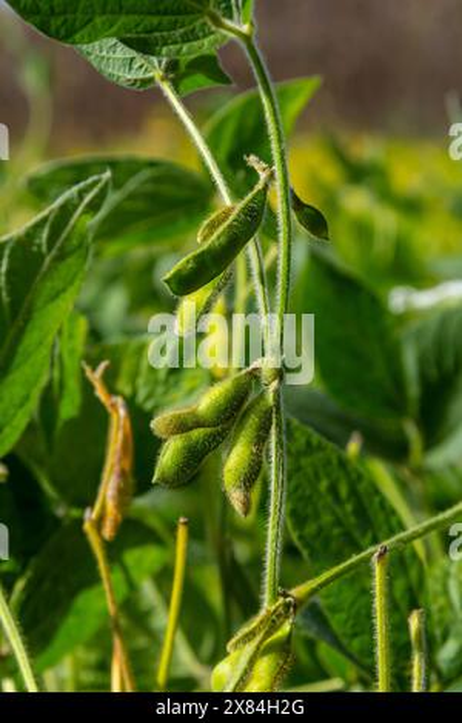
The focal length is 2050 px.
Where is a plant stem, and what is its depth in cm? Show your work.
Position in the image: (282, 308)
Edges: (250, 36), (273, 599)
Apparent size = √((273 - 250)² + (599 - 36)²) = 563 px
Actual size ≈ 17.0 cm
Distance from the camera = focal length · actual size / apparent size = 2050 · 17.0 / 563 = 61.9 cm
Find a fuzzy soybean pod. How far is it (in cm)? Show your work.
Position in the image: (248, 453)
Edges: (236, 511), (265, 389)
Apparent size = √((265 - 236)² + (511 - 389)²) = 125 px
Actual size ≈ 3.8 cm
Distance from the camera = focal length · actual size / apparent size = 2050 · 3.8 / 125 = 62.3 cm
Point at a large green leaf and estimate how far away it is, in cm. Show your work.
Position in the image: (344, 533)
Edges: (294, 422), (399, 683)
Apparent size = √((399 - 294)² + (683 - 422)²) = 281 px
Actual size ≈ 10.7 cm
Distance from the camera = focal length · actual size / apparent size = 2050 · 10.7 / 281 = 78.1 cm
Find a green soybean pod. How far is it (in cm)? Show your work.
Position in the image: (220, 243)
Edges: (176, 294), (271, 174)
Apparent size = √((271 - 176)² + (294 - 174)²) = 153 px
Actual size ≈ 4.6 cm
Distance from the camera = focal length · actual size / apparent size = 2050 · 4.6 / 153 = 61.6 cm
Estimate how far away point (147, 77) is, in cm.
70.6
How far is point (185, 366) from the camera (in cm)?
85.5
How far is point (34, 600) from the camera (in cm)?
85.8
